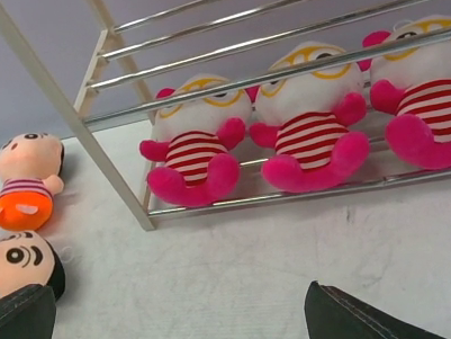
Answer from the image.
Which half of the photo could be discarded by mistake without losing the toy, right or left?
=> left
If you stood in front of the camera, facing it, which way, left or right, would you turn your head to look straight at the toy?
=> left
